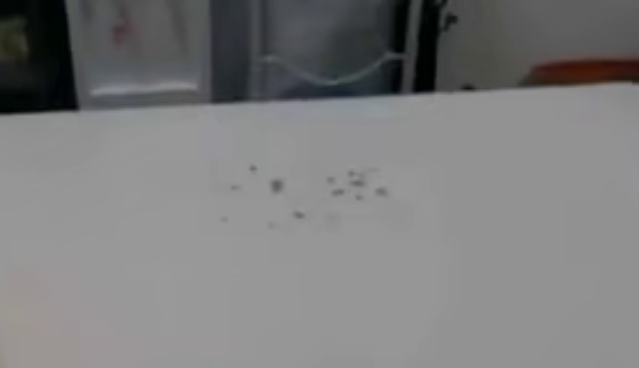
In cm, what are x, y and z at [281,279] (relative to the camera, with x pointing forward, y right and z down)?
(43.0, -2.2, 5.4)

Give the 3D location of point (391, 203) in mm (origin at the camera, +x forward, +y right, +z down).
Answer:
(515, 44, 14)

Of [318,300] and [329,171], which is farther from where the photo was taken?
[329,171]

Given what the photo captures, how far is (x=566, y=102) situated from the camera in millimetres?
676

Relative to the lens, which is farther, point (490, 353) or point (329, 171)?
point (329, 171)

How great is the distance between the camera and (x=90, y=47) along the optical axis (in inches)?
61.35

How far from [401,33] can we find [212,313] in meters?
1.588

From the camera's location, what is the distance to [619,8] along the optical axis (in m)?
2.078

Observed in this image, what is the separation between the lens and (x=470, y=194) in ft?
1.734

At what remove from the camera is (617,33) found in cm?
210.7

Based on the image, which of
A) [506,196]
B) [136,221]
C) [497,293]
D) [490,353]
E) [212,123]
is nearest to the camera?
[490,353]

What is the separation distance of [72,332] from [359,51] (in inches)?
66.92

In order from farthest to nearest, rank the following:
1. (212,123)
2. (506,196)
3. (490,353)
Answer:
(212,123) > (506,196) > (490,353)

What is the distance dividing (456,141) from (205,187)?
195 millimetres

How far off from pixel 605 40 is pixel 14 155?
1.835 m

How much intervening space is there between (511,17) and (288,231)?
1695mm

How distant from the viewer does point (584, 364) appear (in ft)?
1.252

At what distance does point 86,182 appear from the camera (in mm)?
523

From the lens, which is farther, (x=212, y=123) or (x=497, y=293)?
(x=212, y=123)

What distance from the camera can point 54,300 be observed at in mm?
402

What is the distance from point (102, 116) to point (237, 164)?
0.489ft

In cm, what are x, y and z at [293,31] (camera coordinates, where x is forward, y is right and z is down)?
(197.1, -7.6, -37.9)

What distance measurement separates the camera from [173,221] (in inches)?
19.00
